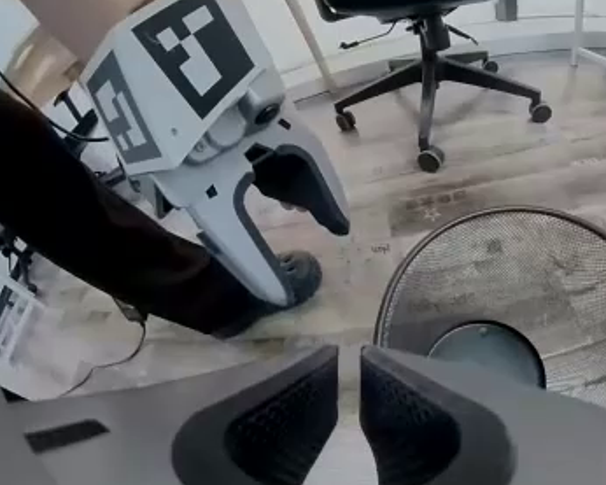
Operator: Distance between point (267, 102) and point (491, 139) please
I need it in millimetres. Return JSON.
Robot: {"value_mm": 726}
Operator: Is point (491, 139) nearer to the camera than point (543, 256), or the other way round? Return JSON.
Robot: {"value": "point (543, 256)"}
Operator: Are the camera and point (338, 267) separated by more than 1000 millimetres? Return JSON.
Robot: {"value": false}
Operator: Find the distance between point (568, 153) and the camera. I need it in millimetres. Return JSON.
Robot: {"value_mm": 448}
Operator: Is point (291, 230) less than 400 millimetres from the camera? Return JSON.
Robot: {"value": false}
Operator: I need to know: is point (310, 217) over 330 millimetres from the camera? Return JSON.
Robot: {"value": true}
